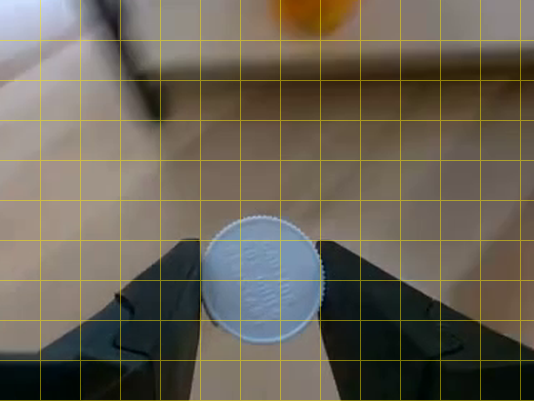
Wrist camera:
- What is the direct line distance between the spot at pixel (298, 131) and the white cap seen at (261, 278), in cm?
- Approx. 15.7 cm.
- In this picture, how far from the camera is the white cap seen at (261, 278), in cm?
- Approx. 9.5 cm.
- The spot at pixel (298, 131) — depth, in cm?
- Approx. 24.2 cm.
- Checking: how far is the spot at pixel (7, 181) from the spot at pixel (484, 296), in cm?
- Approx. 22.9 cm.
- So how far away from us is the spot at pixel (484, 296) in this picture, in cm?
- Approx. 22.5 cm.
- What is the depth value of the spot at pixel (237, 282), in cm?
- Approx. 9.5 cm.
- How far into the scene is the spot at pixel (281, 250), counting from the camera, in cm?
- Approx. 9.7 cm.
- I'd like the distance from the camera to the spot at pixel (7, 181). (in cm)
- Approx. 20.8 cm.
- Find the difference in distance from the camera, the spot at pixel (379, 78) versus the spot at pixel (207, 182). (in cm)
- Approx. 4.0 cm.
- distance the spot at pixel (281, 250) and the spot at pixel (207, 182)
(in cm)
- Approx. 13.2 cm.
